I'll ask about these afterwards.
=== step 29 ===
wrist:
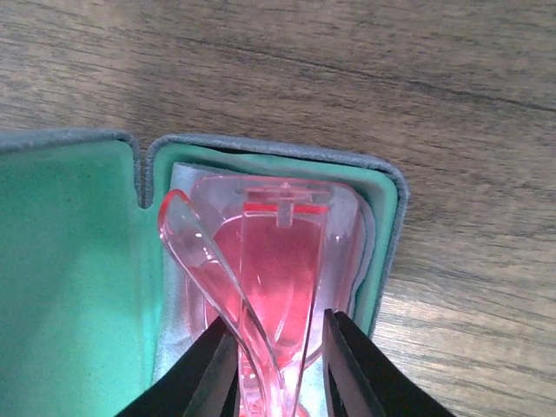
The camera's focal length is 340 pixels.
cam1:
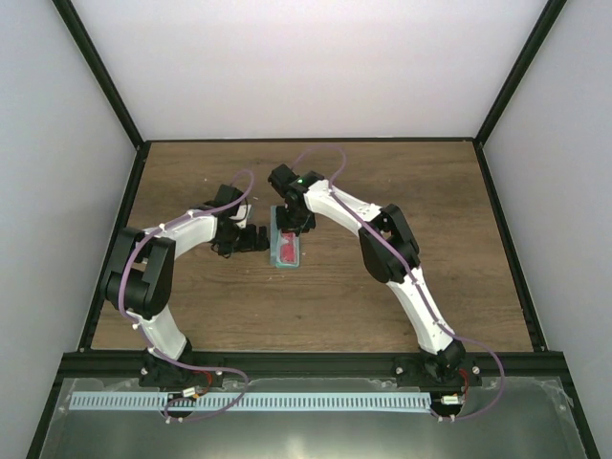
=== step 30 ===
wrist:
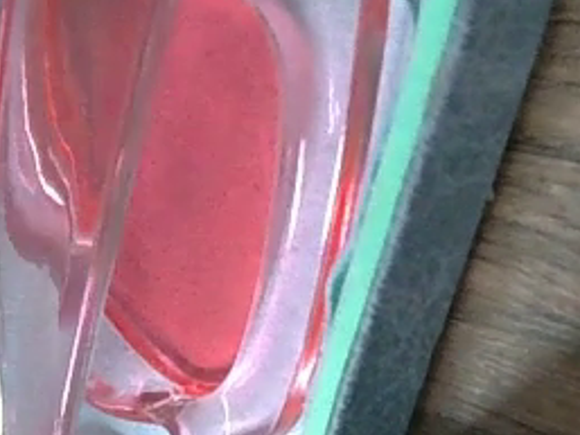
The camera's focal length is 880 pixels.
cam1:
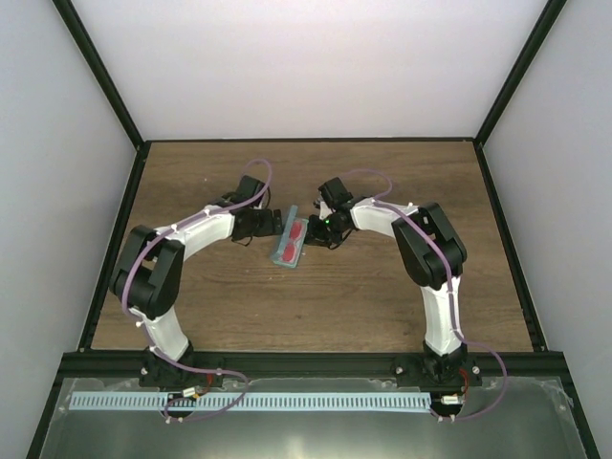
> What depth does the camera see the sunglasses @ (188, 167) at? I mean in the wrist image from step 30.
10.1 centimetres
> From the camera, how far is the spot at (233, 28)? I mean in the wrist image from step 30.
9.1 centimetres
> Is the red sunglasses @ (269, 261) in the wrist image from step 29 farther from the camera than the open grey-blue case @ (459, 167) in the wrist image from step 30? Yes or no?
Yes
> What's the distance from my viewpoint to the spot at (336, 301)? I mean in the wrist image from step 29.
10.1 centimetres
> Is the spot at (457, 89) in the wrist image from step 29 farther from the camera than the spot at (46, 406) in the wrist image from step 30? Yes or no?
No
